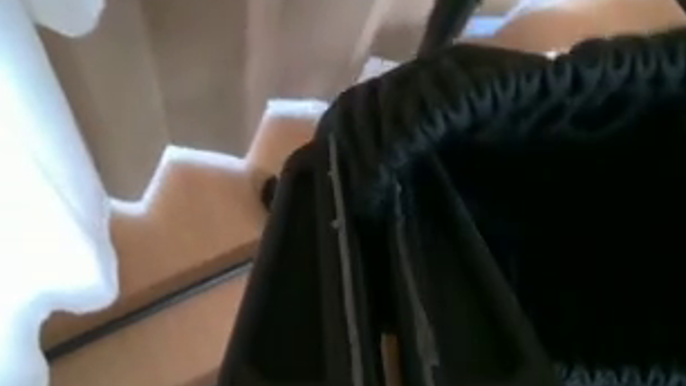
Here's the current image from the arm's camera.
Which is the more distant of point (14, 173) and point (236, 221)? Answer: point (236, 221)
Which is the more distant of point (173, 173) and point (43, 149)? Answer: point (173, 173)
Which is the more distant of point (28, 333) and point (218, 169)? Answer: point (218, 169)
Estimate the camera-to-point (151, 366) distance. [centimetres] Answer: 102.4
